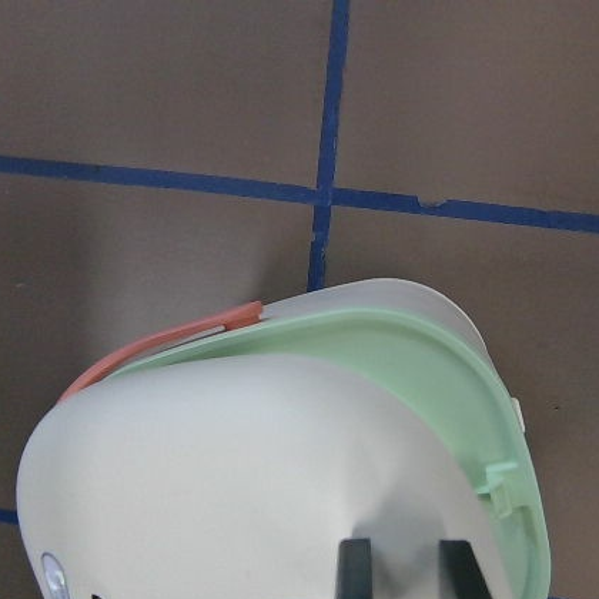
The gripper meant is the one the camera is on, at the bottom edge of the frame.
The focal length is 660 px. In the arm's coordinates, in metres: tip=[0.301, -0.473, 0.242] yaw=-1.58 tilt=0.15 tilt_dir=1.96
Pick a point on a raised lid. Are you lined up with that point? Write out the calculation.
Raised lid: pixel (226, 487)
Going straight down, the gripper lands at: (408, 564)
Gap right in the picture ≈ -0.055 m
Gap up in the picture ≈ 0.011 m
Picture right, in the arm's axes = (cos(yaw), sin(yaw)) = (cos(-1.58), sin(-1.58)) = (-0.009, -1.000)
Picture up, in the arm's axes = (-sin(yaw), cos(yaw)) = (1.000, -0.009)
Move = gap right * picture right + gap up * picture up = -0.055 * (-0.009, -1.000) + 0.011 * (1.000, -0.009) = (0.011, 0.055) m
Target = tip + move = (0.301, -0.473) + (0.011, 0.055) = (0.312, -0.418) m
Length of the move = sqrt(0.011^2 + 0.055^2) = 0.056 m
Lined up (within 0.02 m)? 0.056 >= 0.02, so no
